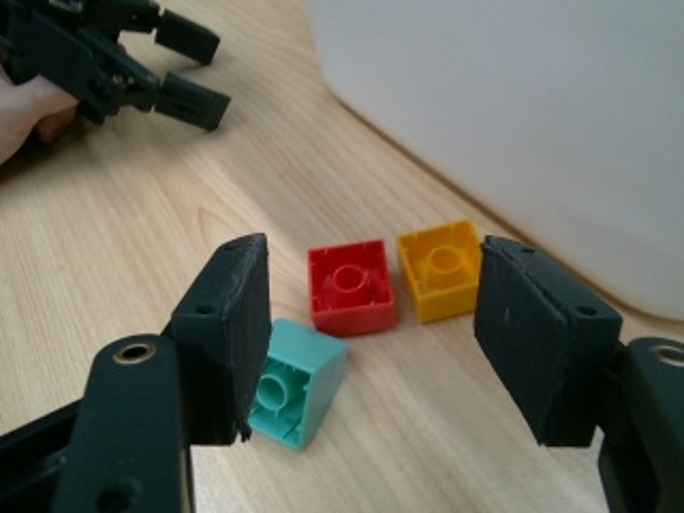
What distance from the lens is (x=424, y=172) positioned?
0.242 meters

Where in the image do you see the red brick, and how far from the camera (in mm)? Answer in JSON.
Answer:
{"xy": [349, 285], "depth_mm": 189}

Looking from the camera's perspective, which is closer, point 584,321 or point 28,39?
point 584,321

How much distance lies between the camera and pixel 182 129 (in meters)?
0.296

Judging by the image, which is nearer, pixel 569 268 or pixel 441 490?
pixel 441 490

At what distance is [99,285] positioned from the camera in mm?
229

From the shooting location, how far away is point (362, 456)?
0.539ft

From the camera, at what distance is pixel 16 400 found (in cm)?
19.7

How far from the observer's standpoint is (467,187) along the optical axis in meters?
0.213

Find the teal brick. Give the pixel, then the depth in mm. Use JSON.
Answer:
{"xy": [300, 381], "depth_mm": 166}

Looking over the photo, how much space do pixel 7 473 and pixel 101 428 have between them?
0.81 inches

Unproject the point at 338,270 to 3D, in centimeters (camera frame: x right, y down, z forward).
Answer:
(-0.1, 0.6, 18.5)

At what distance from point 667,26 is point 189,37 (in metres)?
0.300

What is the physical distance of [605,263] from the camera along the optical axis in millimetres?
167

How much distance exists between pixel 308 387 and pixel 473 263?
8.3 centimetres

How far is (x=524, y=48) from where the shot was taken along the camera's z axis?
0.141m

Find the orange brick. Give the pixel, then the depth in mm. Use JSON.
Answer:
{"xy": [439, 268], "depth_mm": 188}

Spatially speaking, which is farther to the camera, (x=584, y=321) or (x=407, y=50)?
(x=407, y=50)

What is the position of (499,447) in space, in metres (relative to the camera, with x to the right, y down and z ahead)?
(0.054, 0.066, 0.160)

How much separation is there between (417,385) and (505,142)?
0.097 m
